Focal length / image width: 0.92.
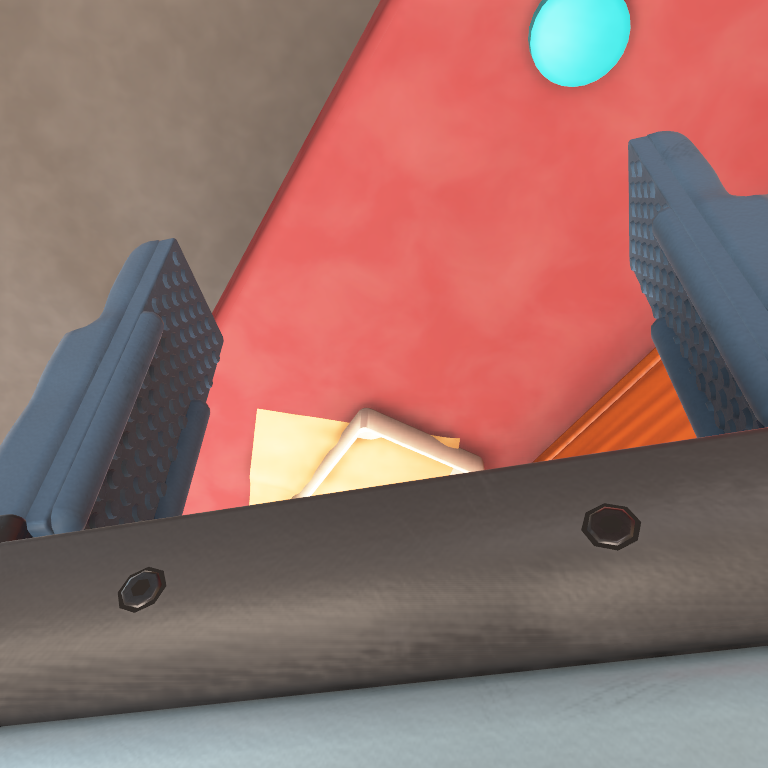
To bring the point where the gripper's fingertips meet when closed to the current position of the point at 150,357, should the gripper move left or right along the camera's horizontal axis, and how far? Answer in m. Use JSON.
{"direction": "left", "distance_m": 0.045}

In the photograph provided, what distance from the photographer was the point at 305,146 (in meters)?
0.383

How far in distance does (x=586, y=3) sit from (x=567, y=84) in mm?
35

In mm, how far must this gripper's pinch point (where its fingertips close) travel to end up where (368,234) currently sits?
248

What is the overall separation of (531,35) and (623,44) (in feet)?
0.136

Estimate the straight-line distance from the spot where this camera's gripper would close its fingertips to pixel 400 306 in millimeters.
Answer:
273

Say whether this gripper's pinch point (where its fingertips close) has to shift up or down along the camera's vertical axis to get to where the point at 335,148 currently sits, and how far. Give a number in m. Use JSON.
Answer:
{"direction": "up", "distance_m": 0.091}

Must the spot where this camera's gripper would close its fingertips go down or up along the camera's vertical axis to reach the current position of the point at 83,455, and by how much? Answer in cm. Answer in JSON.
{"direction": "down", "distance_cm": 3.9}

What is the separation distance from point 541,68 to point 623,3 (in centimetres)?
4.2

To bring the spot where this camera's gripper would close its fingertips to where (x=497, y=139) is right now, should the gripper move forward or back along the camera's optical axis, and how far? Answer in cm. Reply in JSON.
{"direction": "forward", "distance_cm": 20.7}

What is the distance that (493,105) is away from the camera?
347 mm

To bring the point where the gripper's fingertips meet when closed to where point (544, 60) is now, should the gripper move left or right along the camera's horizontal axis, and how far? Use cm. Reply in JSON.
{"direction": "right", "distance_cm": 6.8}

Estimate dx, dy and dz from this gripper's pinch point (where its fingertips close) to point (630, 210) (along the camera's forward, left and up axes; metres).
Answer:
(-0.011, -0.044, 0.005)

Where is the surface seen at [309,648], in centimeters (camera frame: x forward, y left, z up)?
(5.9, 0.6, -2.2)

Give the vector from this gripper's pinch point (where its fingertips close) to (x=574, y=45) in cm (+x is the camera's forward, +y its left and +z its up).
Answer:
(16.8, -8.1, 12.3)

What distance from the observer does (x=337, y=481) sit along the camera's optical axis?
1.669 feet

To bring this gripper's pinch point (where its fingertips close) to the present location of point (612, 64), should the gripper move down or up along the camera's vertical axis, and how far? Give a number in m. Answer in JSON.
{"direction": "up", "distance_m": 0.117}

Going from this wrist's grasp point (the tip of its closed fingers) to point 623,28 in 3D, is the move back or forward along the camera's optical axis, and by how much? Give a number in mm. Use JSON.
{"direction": "forward", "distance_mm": 164}

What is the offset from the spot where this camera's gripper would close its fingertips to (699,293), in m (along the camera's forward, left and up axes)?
(-0.052, -0.039, -0.016)

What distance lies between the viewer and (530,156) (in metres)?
0.363
